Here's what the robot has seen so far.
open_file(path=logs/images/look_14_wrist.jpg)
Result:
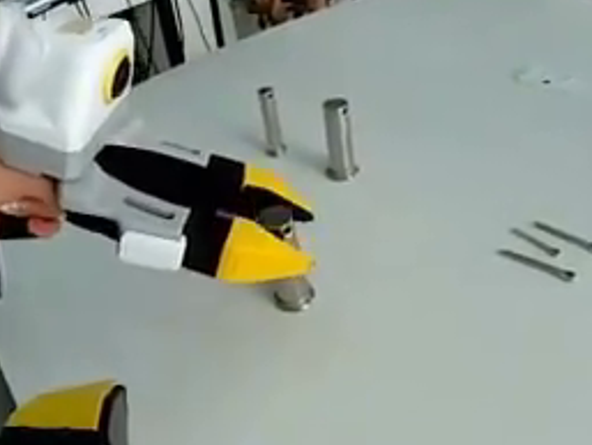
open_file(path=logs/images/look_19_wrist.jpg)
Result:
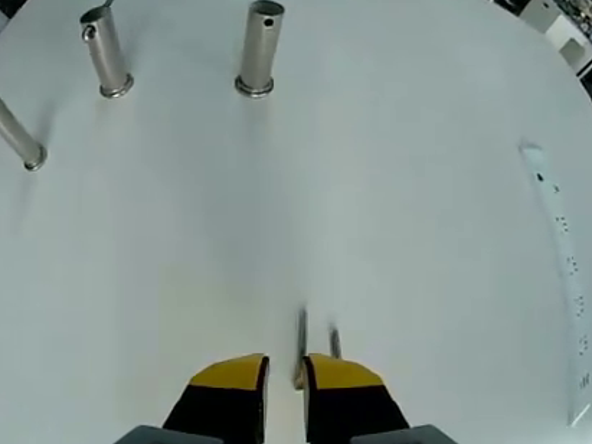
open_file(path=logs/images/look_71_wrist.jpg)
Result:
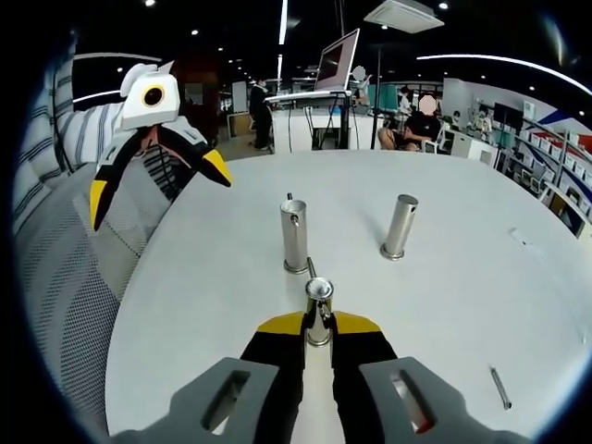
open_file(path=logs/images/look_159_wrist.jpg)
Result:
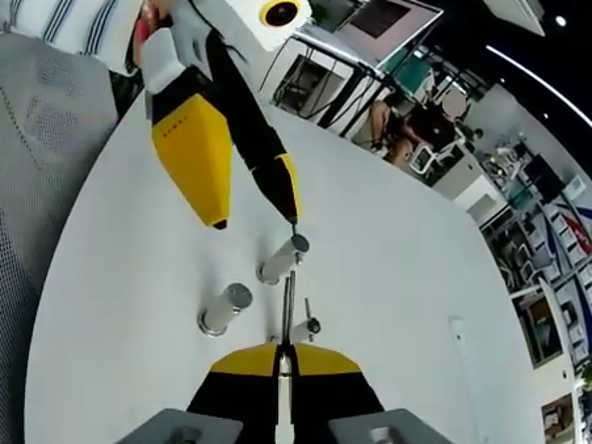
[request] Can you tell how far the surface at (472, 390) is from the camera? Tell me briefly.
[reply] 0.353 m or so.
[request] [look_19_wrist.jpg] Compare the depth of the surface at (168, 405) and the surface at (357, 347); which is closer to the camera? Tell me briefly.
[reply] Going with the surface at (168, 405).
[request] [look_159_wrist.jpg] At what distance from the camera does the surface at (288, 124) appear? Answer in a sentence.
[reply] The surface at (288, 124) sits about 0.524 m away.
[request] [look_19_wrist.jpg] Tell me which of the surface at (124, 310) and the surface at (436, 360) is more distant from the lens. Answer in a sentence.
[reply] The surface at (436, 360) is further away.
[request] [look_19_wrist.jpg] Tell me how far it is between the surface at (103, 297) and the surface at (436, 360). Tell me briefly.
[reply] About 0.186 m, straight-line.
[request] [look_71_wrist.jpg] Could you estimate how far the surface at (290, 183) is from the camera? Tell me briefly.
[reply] Looks like 0.337 m.
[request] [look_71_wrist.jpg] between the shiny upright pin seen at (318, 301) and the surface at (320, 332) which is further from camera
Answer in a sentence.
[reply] The more distant is the surface at (320, 332).
